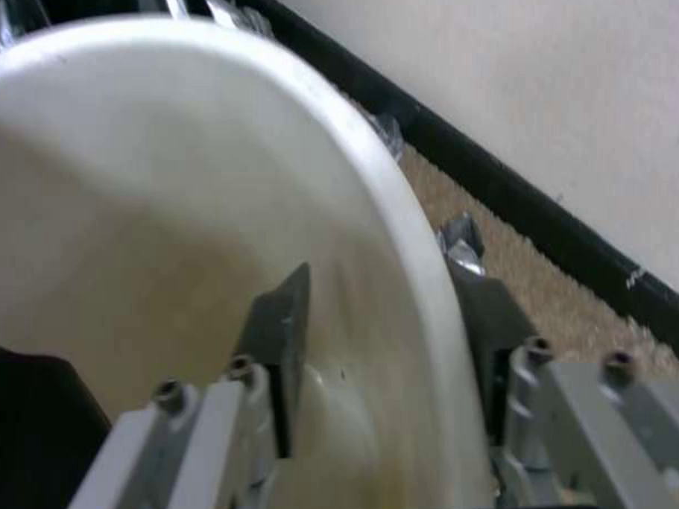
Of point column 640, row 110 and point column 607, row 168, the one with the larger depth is point column 607, row 168.
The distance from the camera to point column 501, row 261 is 14.5 inches.
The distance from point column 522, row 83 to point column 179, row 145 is 10.9 inches.
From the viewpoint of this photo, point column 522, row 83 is 12.0 inches away.
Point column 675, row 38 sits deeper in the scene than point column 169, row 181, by 1.3 inches.
